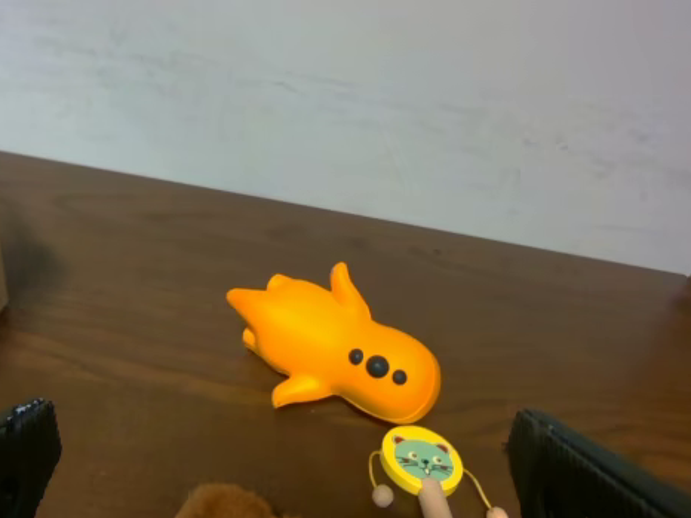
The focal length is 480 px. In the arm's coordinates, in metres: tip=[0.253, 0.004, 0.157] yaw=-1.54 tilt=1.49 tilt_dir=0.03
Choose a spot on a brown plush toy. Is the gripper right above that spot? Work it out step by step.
Brown plush toy: pixel (221, 511)
Where the gripper would land: below the picture
Gap right in the picture ~ -0.012 m
Gap up in the picture ~ 0.056 m
Picture right, in the arm's axes = (cos(yaw), sin(yaw)) = (cos(-1.54), sin(-1.54)) = (0.031, -1.000)
Picture up, in the arm's axes = (-sin(yaw), cos(yaw)) = (1.000, 0.031)
Move = gap right * picture right + gap up * picture up = -0.012 * (0.031, -1.000) + 0.056 * (1.000, 0.031) = (0.056, 0.014) m
Goal = tip + move = (0.253, 0.004) + (0.056, 0.014) = (0.309, 0.018) m
Distance to move = sqrt(0.056**2 + 0.014**2) = 0.058 m
Lined up (within 0.02 m)? 0.058 >= 0.02, so no
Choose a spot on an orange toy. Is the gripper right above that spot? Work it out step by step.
Orange toy: pixel (344, 355)
Where the gripper would land: below the picture
Gap right in the picture ~ 0.052 m
Gap up in the picture ~ 0.172 m
Picture right, in the arm's axes = (cos(yaw), sin(yaw)) = (cos(-1.54), sin(-1.54)) = (0.031, -1.000)
Picture up, in the arm's axes = (-sin(yaw), cos(yaw)) = (1.000, 0.031)
Move = gap right * picture right + gap up * picture up = 0.052 * (0.031, -1.000) + 0.172 * (1.000, 0.031) = (0.174, -0.047) m
Goal = tip + move = (0.253, 0.004) + (0.174, -0.047) = (0.427, -0.043) m
Distance to move = sqrt(0.174**2 + (-0.047)**2) = 0.180 m
Lined up (within 0.02 m)? 0.180 >= 0.02, so no
